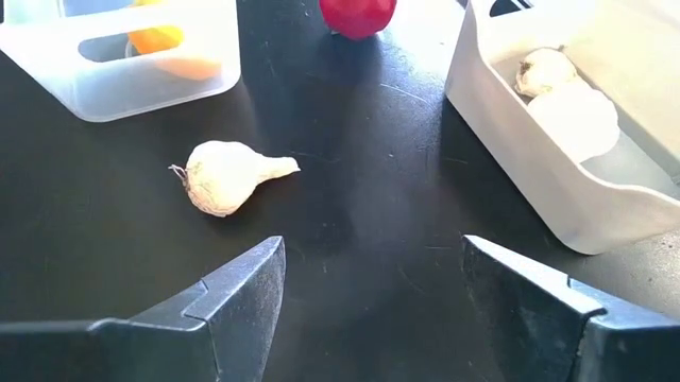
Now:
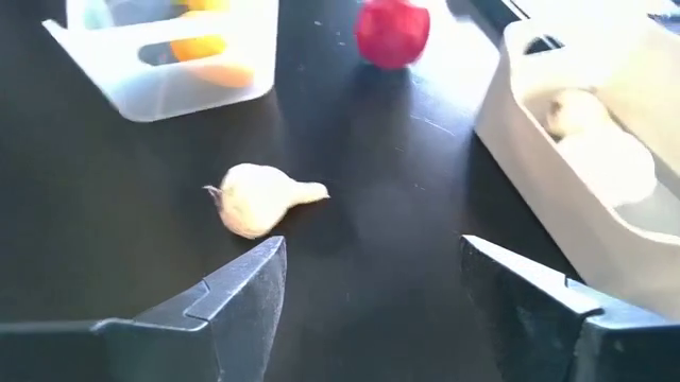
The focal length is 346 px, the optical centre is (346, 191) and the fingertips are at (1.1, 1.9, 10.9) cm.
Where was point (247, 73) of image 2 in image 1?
[213, 65]
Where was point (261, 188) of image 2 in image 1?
[230, 166]
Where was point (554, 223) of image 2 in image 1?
[525, 182]
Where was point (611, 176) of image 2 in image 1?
[578, 131]
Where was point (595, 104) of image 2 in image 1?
[564, 62]
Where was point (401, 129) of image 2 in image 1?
[370, 100]
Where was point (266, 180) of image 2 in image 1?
[232, 157]
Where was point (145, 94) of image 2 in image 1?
[98, 93]
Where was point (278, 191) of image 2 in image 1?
[247, 167]
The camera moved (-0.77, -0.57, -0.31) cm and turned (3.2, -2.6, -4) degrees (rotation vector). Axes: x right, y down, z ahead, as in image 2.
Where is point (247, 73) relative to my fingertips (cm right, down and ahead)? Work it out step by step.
In image 1: (213, 65)
Lens distortion: small
Without the rotation = (213, 65) rotated by (-3.2, 2.6, 4) degrees = (241, 80)
Parallax in y = 80 - 73 = 7 px, too small to triangulate
Depth ≈ 26.8 cm
Right of the camera = (x - centre x) * depth / focal length = (247 - 346) * 26.8 / 346 = -7.7 cm
Down from the camera = (y - centre y) * depth / focal length = (73 - 191) * 26.8 / 346 = -9.1 cm
From the fingertips = (right, down, depth) - fingertips = (-7.7, -9.1, 26.8) - (1.1, 1.9, 10.9) = (-8.8, -11.0, 15.9) cm
Between the fingers? no
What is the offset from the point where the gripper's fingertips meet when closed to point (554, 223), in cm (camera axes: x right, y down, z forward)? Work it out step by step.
In image 1: (525, 182)
Lens distortion: small
Without the rotation = (525, 182) rotated by (-3.2, 2.6, 4) degrees = (545, 215)
Parallax in x = 545 - 554 = -9 px, too small to triangulate
Depth ≈ 22.8 cm
Right of the camera = (x - centre x) * depth / focal length = (554 - 346) * 22.8 / 346 = 13.7 cm
Down from the camera = (y - centre y) * depth / focal length = (223 - 191) * 22.8 / 346 = 2.1 cm
From the fingertips = (right, down, depth) - fingertips = (13.7, 2.1, 22.8) - (1.1, 1.9, 10.9) = (12.6, 0.2, 11.9) cm
Between the fingers? no
